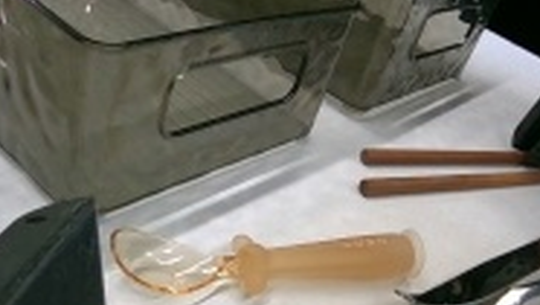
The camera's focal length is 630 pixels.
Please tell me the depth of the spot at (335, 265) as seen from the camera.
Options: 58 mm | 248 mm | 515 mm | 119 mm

248 mm

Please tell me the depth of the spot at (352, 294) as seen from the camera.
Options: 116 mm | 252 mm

252 mm

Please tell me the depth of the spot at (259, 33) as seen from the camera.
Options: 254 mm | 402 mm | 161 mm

254 mm

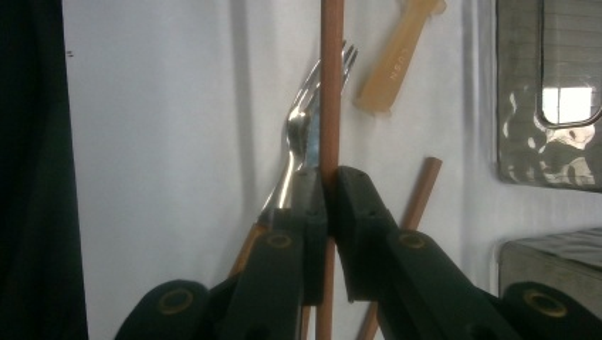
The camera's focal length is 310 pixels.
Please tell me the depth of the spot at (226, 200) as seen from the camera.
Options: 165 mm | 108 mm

165 mm

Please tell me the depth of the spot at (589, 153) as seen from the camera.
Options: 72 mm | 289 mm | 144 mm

144 mm

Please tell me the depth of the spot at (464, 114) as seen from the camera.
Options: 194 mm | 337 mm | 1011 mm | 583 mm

194 mm

